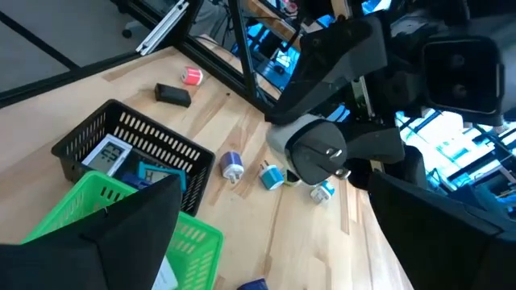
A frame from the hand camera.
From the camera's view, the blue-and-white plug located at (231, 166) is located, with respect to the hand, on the left.
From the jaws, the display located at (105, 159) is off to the left as seen in the photo.
